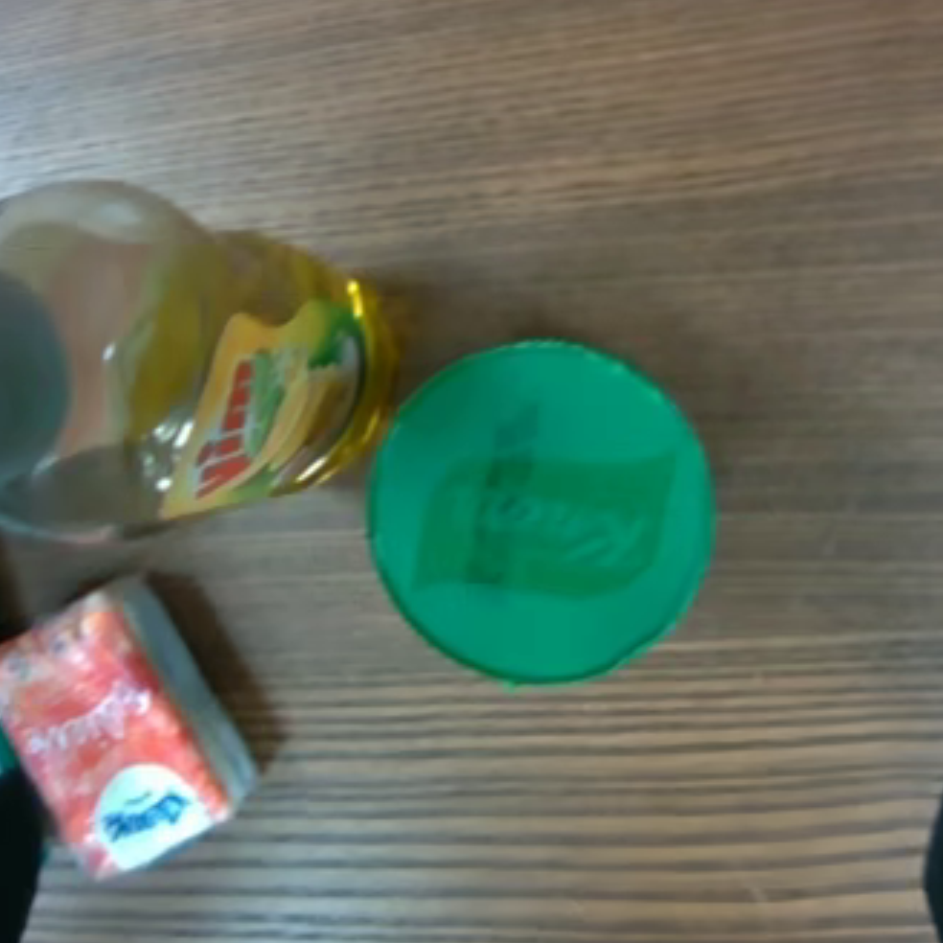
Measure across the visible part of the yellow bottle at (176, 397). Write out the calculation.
True size ≈ 5.6 cm
Opposite edges: (153, 196), (190, 513)
Size in the image = √((190 - 153)² + (513 - 196)²) = 319 px
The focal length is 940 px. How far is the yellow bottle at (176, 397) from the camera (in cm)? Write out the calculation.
Distance from the camera = focal length · true size / size in the image = 940 · 5.6 / 319 = 16.5 cm
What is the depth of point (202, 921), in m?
0.291
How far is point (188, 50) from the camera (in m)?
0.262
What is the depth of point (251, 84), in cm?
26.0
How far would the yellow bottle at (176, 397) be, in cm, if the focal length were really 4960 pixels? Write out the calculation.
Distance from the camera = focal length · true size / size in the image = 4960 · 5.6 / 319 = 87.1 cm
